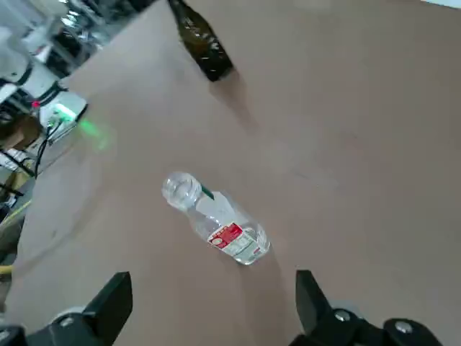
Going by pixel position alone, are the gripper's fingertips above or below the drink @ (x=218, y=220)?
Below
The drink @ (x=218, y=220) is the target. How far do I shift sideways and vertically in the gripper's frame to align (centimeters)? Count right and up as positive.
(-0.8, -2.6)
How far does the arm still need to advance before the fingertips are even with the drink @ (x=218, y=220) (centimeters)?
19.4
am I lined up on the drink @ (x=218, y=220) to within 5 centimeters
Yes
